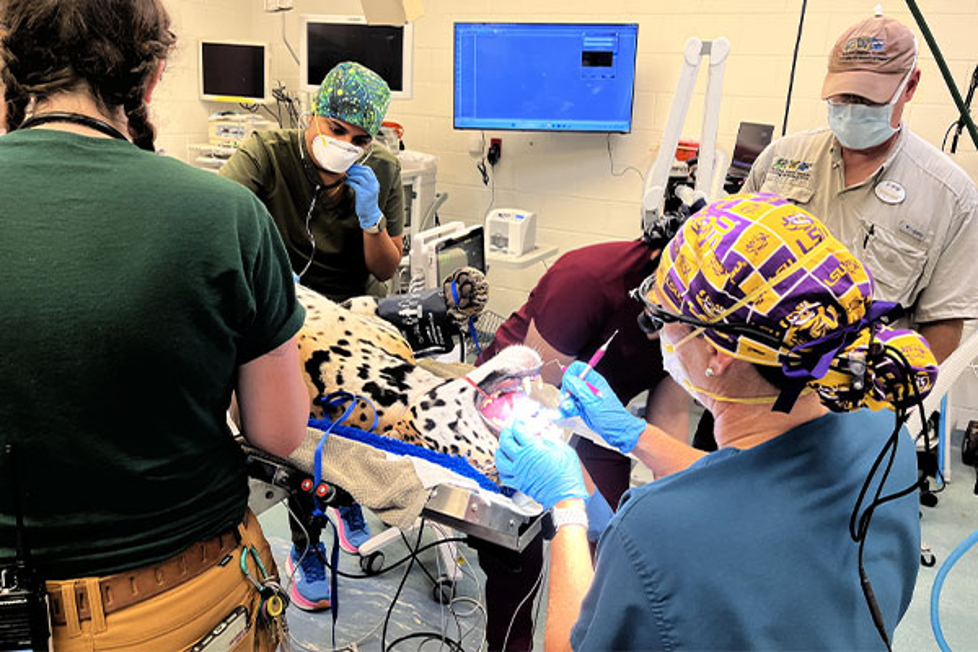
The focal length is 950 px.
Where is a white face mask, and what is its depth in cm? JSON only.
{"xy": [864, 121], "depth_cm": 186.5}
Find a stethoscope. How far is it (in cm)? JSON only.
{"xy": [315, 198], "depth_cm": 204.9}
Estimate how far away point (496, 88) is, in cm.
306.9
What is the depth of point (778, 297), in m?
1.069
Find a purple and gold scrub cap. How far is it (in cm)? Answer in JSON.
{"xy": [792, 302], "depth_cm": 106.5}
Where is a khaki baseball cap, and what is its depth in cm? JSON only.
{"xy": [871, 61], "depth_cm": 182.5}
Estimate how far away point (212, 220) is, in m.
1.087
